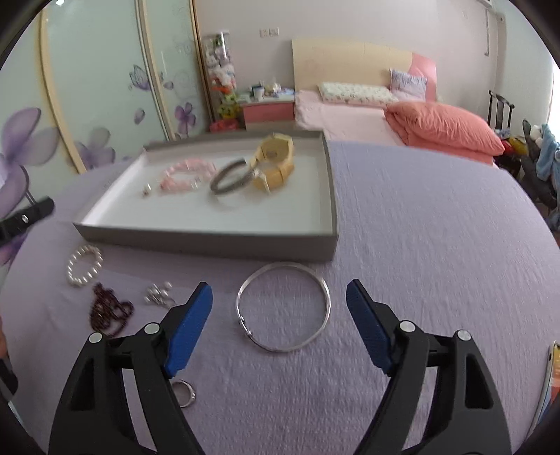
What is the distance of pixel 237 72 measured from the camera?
1.679 m

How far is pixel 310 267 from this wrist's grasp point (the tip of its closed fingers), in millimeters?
50

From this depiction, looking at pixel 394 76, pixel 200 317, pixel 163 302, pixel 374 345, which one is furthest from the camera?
pixel 394 76

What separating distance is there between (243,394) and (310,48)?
2.181 m

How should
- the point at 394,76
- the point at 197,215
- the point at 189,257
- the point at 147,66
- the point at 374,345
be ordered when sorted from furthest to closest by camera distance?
the point at 394,76 > the point at 147,66 > the point at 197,215 > the point at 189,257 > the point at 374,345

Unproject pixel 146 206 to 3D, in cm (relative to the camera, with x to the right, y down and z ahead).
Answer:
(-17.6, -2.8, 24.8)

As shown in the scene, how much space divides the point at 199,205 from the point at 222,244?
0.092 m

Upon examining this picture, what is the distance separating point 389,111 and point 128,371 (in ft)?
5.369

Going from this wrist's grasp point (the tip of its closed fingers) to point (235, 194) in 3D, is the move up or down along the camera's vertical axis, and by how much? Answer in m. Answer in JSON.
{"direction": "up", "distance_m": 0.075}

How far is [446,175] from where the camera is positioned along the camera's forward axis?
0.259m

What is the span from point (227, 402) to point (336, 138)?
1.126 metres

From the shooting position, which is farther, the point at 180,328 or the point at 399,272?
the point at 399,272

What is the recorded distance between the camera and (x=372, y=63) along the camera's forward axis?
143.6cm

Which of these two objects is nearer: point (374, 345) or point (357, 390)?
point (374, 345)

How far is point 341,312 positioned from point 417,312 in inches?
2.50

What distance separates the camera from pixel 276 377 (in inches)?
4.54

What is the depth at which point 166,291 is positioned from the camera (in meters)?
0.161

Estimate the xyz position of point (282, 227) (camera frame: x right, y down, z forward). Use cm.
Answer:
(0.3, 0.0, 20.4)

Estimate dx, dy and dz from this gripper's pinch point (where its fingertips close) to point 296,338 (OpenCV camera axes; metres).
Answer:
(0.010, 0.040, 0.005)

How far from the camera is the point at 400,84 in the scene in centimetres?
143.4

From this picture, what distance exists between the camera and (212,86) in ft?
5.371

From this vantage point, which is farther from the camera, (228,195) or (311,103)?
(311,103)

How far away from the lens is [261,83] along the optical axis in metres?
1.732

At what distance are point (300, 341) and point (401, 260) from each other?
0.366 feet

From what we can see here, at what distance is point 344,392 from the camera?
0.340 ft

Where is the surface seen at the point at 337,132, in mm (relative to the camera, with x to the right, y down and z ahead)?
(319, -515, 1068)

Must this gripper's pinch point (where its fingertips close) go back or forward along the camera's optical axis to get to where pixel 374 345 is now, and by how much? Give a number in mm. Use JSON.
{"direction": "back", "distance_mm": 57}
